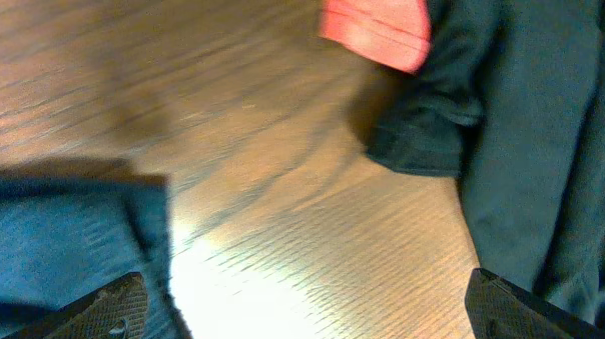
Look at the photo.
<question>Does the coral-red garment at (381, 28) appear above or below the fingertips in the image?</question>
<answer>In the image, the coral-red garment at (381, 28) is above the fingertips.</answer>
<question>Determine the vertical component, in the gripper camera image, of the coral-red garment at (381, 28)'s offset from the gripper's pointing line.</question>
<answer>It's 7.2 centimetres up.</answer>
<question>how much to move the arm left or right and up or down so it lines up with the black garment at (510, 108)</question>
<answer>Move 11.5 centimetres to the right and 3.2 centimetres up to align with the black garment at (510, 108).</answer>
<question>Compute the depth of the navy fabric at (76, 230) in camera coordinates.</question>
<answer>Roughly 14.1 centimetres from the viewpoint.</answer>
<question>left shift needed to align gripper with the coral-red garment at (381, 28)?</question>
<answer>no</answer>
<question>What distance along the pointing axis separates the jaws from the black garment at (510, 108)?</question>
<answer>10.9 centimetres forward.</answer>
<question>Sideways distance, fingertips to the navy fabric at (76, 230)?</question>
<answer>Maybe 10.0 centimetres to the left.</answer>
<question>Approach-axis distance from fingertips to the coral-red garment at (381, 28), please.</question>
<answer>That'd be 10.8 centimetres.</answer>
